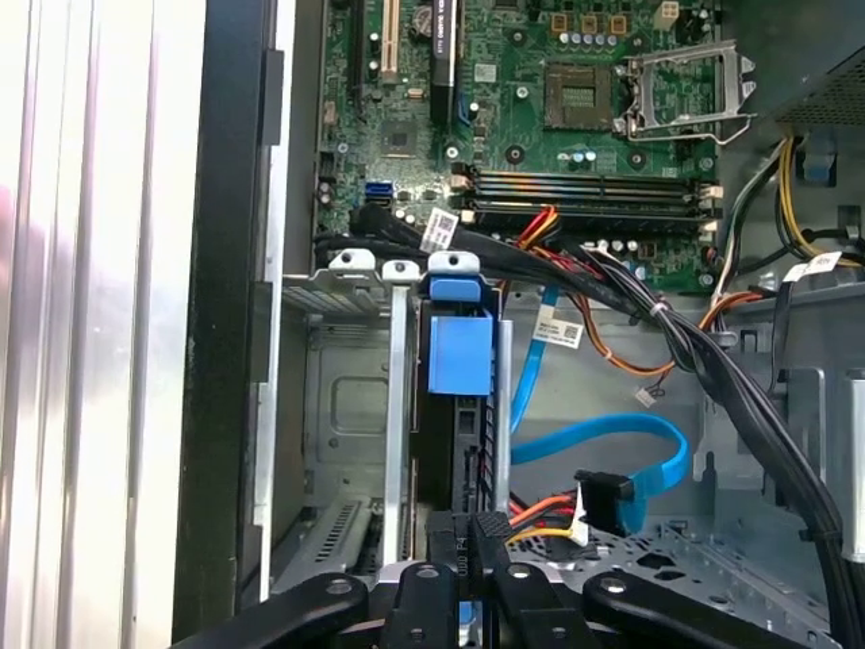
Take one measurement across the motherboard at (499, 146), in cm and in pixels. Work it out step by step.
Actual size ≈ 24.2 cm
Endpoints: (320, 146), (715, 146)
Apparent size = 715 − 320 = 395 px
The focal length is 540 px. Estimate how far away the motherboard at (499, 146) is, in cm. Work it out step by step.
Depth = focal length × actual size ÷ apparent size = 540 × 24.2 ÷ 395 = 33.1 cm
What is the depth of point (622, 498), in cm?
14.6
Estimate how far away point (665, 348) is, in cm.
33.4
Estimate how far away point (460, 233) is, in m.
0.250
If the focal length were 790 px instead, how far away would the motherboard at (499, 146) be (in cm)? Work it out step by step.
Depth = focal length × actual size ÷ apparent size = 790 × 24.2 ÷ 395 = 48.4 cm
